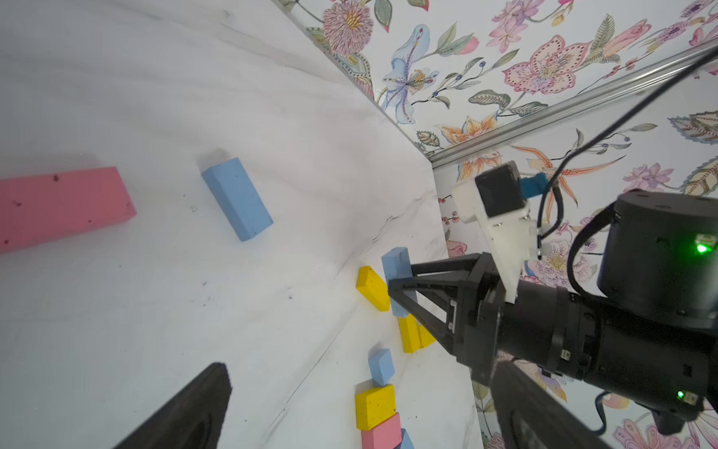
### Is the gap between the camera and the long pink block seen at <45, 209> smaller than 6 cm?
no

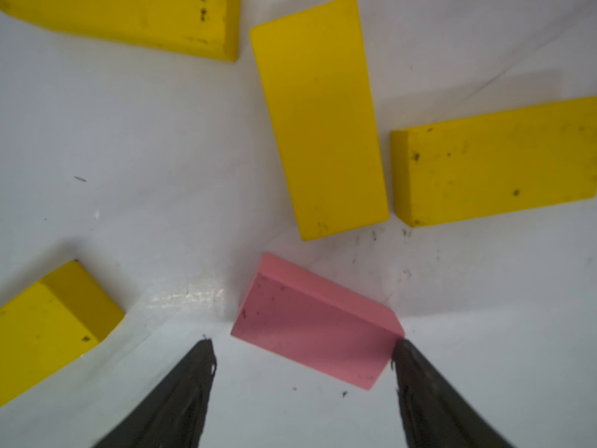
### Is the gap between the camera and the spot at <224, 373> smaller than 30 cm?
yes

